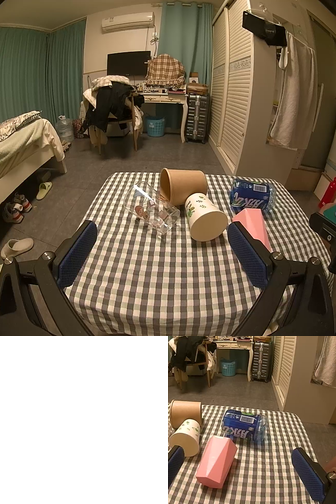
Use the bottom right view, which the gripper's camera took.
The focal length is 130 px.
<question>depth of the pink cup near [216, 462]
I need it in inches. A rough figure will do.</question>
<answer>8</answer>
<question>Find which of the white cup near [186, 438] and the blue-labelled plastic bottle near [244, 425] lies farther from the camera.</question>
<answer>blue-labelled plastic bottle</answer>
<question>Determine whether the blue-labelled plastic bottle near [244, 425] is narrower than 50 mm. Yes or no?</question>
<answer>no</answer>
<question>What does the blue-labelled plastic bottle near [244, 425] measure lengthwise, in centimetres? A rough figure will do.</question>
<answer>11</answer>
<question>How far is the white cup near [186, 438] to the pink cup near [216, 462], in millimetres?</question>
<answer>90</answer>
